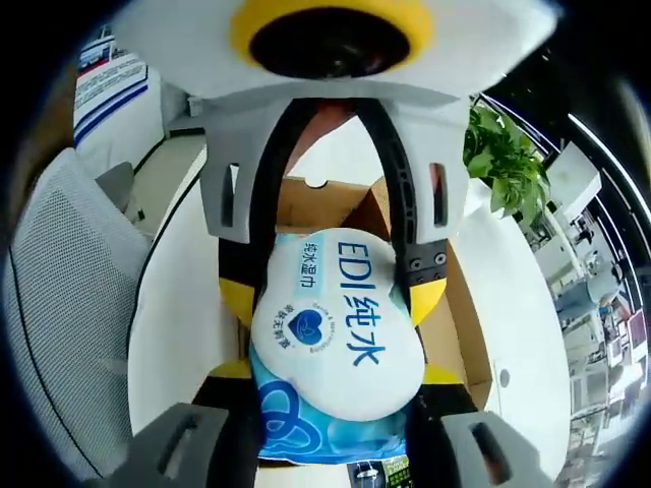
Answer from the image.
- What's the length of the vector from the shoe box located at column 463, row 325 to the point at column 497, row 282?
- about 254mm
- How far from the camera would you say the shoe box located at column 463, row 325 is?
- about 270mm
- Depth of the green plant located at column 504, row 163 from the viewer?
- about 323mm
